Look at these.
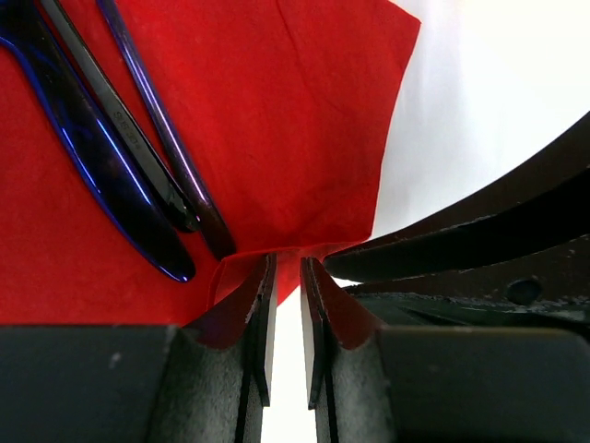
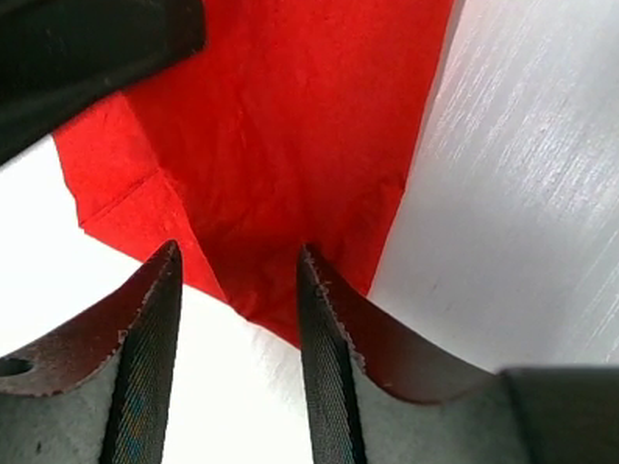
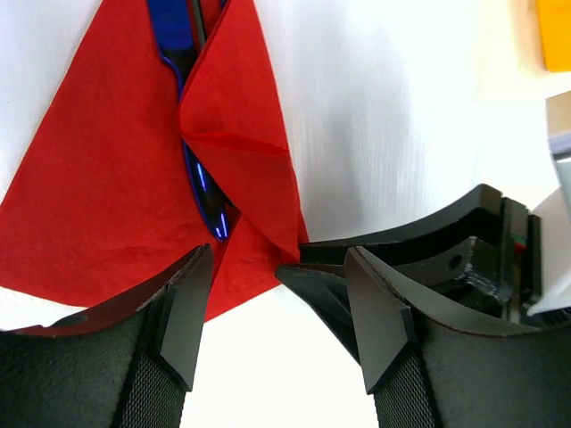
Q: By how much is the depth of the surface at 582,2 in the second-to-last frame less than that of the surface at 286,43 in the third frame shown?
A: 3.3 inches
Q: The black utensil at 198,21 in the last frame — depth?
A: roughly 7.0 inches
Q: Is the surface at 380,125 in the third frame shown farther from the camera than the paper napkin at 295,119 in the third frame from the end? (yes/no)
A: yes
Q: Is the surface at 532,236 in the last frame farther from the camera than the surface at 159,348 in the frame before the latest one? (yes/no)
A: yes
